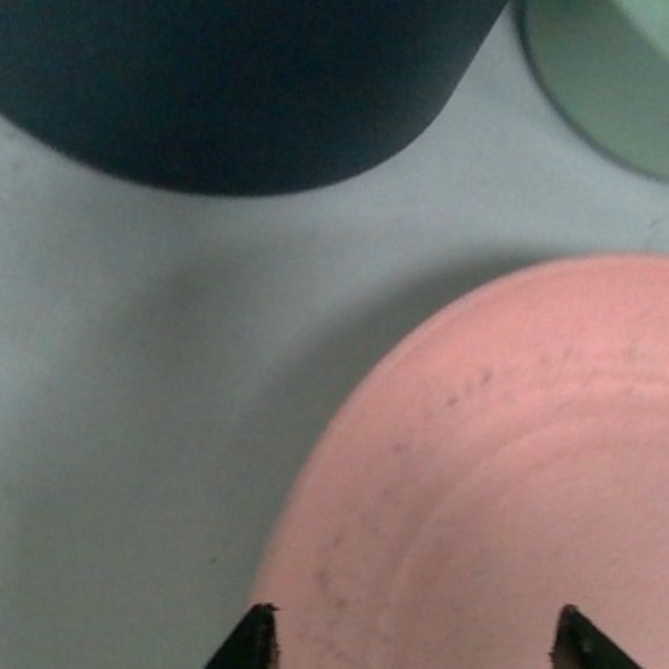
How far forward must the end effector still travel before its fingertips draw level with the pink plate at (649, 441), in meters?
That'd be 0.105 m.
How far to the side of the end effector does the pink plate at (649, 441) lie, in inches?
Something like 2.9 in right.
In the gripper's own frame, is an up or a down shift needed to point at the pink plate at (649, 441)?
Go down.
